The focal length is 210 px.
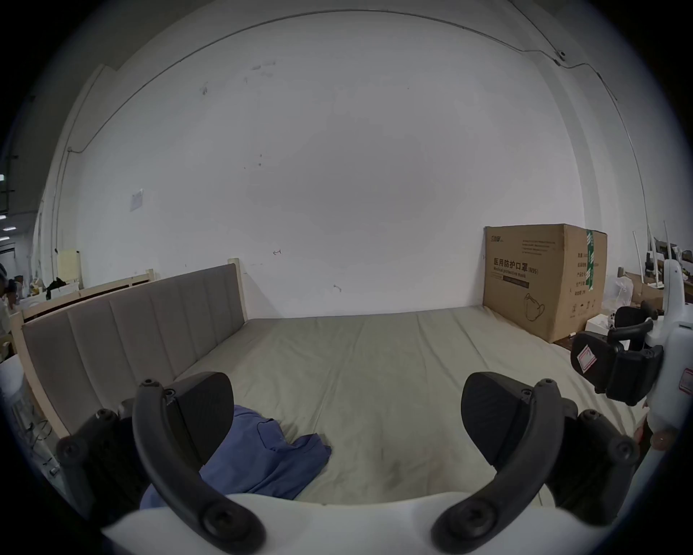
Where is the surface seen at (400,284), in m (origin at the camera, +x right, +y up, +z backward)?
(0.304, -0.034, -1.142)

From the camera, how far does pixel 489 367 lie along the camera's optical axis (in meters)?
0.53

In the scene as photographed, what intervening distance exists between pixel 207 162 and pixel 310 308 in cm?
118.7

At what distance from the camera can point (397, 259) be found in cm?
111.8

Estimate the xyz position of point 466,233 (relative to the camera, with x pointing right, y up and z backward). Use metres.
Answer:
(0.714, 0.271, -1.077)

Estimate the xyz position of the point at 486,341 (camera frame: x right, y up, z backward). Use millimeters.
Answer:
(575, -259, -696)

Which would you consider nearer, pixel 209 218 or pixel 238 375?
pixel 238 375

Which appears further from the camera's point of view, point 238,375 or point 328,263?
point 328,263

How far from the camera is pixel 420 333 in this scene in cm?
85.6

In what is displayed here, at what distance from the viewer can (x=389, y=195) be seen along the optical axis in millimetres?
1055

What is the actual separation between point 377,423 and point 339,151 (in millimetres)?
1223

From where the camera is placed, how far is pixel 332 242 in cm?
111.0

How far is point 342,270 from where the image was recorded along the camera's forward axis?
3.726 ft

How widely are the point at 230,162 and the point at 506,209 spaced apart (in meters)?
1.79

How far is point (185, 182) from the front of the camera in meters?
1.03

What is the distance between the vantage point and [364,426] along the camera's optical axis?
0.40 meters

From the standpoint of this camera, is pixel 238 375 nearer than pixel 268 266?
Yes

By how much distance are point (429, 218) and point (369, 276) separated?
1.568 feet

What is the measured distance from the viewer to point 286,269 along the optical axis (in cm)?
114.1

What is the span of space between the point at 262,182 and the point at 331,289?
74.8 centimetres

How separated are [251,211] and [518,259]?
1479mm
